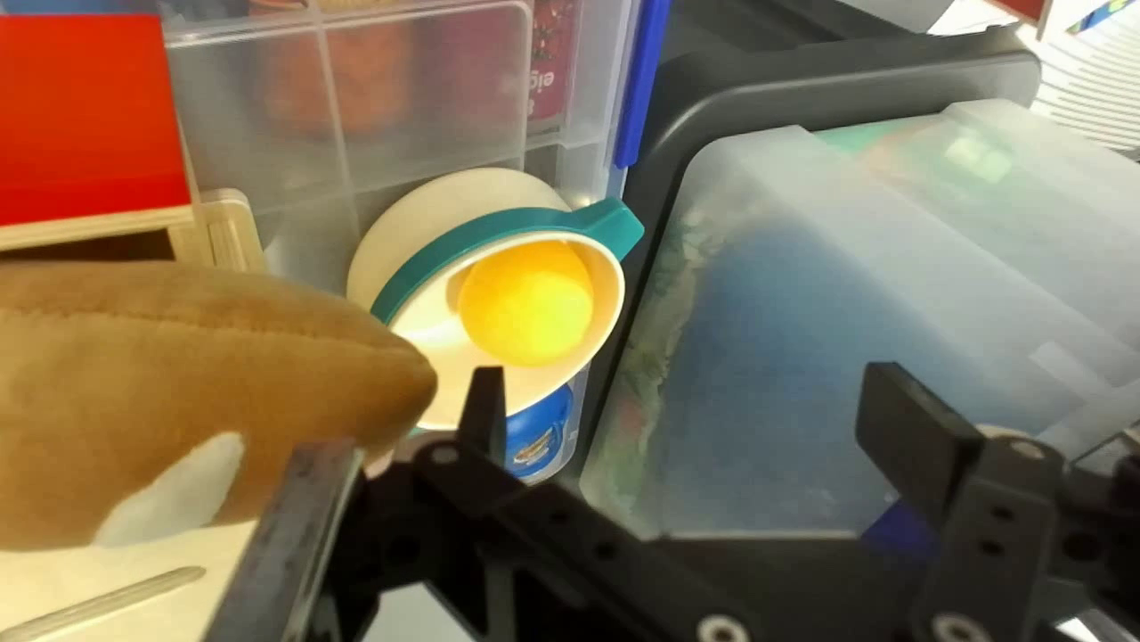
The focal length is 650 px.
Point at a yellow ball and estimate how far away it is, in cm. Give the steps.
Pixel: (524, 306)
Opposite edges: (464, 327), (591, 285)
Apparent size = sqrt((591 - 464)**2 + (327 - 285)**2) = 134 px
Real size ~ 6.6 cm
Depth = focal length * real size / apparent size = 650 * 6.6 / 134 = 32.0 cm
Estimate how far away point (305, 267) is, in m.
0.30
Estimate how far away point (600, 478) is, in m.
0.65
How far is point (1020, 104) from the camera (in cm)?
57.6
